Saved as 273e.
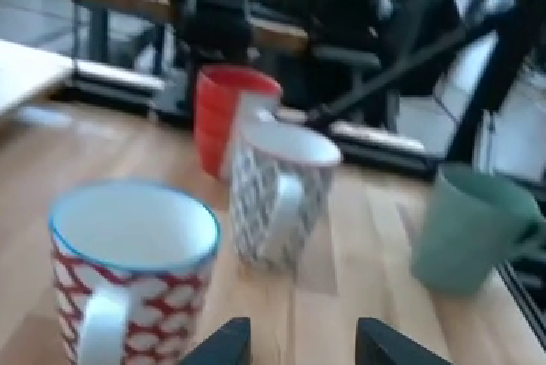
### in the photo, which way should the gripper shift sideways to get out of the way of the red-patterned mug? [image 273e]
right

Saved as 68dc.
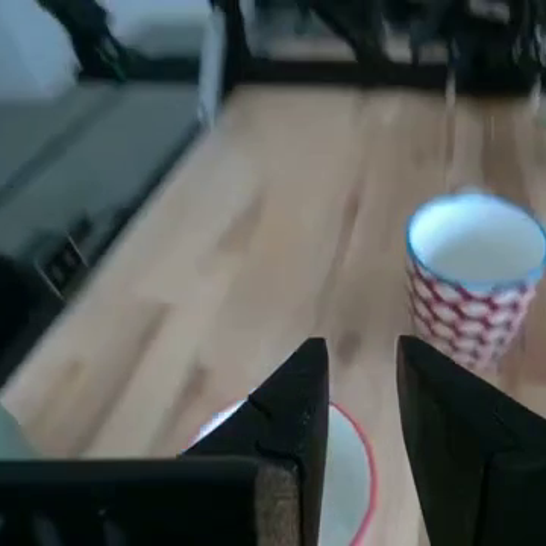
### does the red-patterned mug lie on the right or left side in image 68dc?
right

